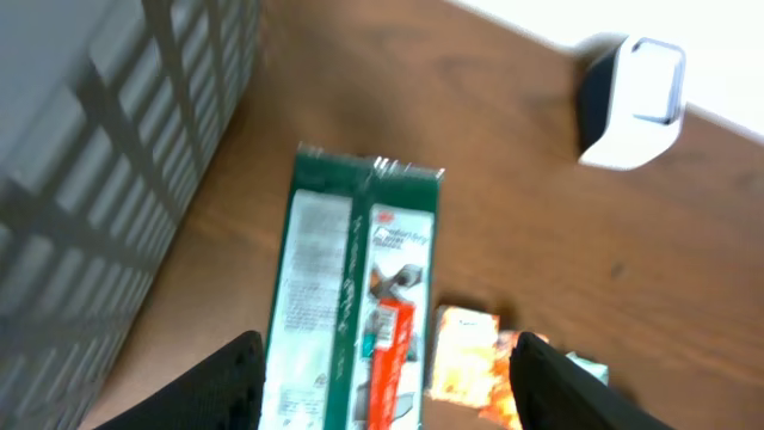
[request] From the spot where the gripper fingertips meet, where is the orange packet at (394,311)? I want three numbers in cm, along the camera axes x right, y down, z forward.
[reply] 0.9, 4.9, 24.0
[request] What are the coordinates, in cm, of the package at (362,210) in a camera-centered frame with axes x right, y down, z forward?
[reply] -2.1, -0.5, 35.6
